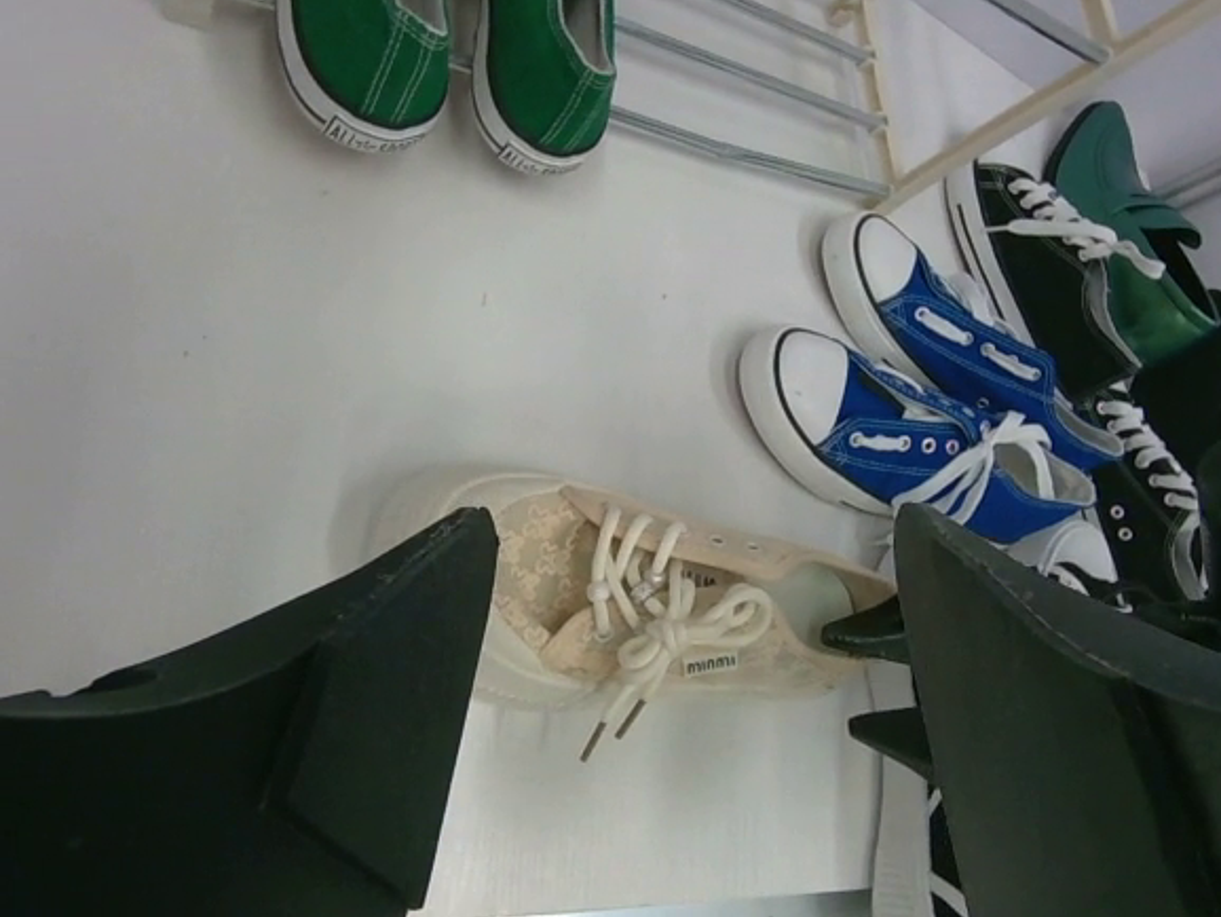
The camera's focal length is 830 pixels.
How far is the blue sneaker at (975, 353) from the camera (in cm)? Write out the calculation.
Physical size ≈ 25.5 cm
Edges: (822, 250), (1120, 451)
Size in pixels = √((1120 − 822)² + (451 − 250)²) = 359 px
Distance from the camera = focal length × physical size / size in pixels = 830 × 25.5 / 359 = 59.0 cm
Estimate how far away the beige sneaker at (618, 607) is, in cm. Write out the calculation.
Physical size ≈ 8.0 cm
Edges: (593, 696), (648, 507)
Size in pixels = √((648 − 593)² + (696 − 507)²) = 197 px
Distance from the camera = focal length × physical size / size in pixels = 830 × 8.0 / 197 = 33.7 cm
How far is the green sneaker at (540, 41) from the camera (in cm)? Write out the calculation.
Physical size ≈ 6.5 cm
Edges: (477, 43), (612, 40)
Size in pixels = √((612 − 477)² + (43 − 40)²) = 135 px
Distance from the camera = focal length × physical size / size in pixels = 830 × 6.5 / 135 = 40.0 cm
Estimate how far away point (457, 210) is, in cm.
41.5
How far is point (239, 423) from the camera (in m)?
0.332
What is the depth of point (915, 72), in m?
0.706
